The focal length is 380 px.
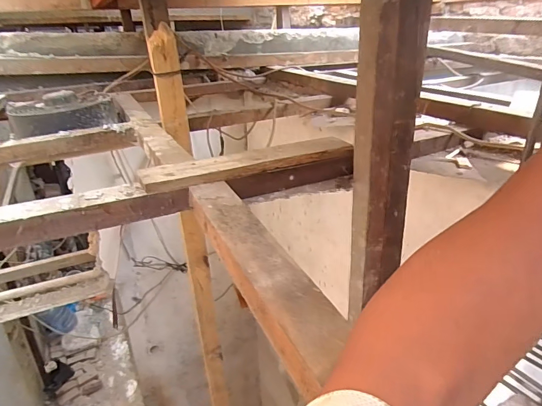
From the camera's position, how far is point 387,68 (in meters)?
0.632

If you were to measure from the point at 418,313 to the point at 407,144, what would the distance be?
1.755 feet

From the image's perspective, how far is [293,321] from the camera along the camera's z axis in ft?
1.130

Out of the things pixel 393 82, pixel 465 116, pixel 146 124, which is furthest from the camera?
pixel 146 124

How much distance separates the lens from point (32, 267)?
2.029 m

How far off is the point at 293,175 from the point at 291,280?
0.290 metres

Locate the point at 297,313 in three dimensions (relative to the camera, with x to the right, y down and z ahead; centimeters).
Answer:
(2.5, 10.4, 35.3)

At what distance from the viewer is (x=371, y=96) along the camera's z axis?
63.6 centimetres

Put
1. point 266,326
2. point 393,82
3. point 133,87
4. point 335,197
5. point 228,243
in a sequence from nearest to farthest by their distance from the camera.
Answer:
point 266,326 → point 228,243 → point 393,82 → point 335,197 → point 133,87

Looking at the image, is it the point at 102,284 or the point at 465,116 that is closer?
the point at 465,116

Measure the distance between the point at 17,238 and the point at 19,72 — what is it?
1133 mm

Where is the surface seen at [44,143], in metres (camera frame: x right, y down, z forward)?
(-0.541, -0.142, 0.895)

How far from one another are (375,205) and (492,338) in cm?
49.3

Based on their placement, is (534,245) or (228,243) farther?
(228,243)

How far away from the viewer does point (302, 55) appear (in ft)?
5.779

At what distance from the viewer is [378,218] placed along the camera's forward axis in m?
0.722

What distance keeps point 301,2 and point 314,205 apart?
125.8cm

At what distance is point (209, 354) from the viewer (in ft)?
4.280

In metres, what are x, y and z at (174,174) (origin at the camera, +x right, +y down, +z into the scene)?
(-0.152, -0.046, 0.594)

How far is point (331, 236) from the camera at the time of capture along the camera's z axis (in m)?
1.447

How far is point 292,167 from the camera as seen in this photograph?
652 mm

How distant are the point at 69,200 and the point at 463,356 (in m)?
0.533
